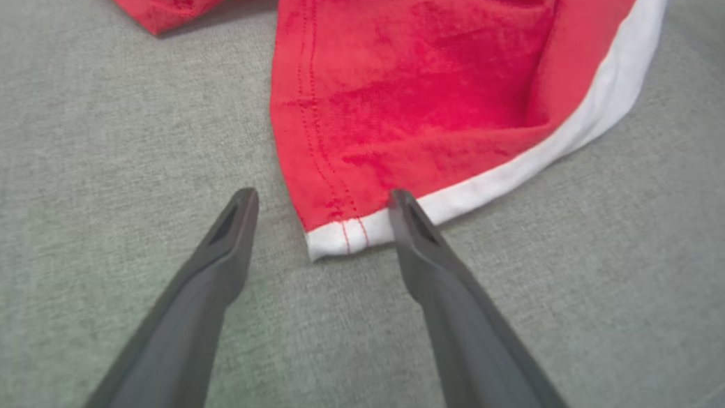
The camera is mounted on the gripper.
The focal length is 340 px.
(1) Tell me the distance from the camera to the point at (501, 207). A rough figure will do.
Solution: 131 millimetres.
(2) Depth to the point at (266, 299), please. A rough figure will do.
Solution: 110 millimetres.
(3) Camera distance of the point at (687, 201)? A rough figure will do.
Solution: 141 millimetres.
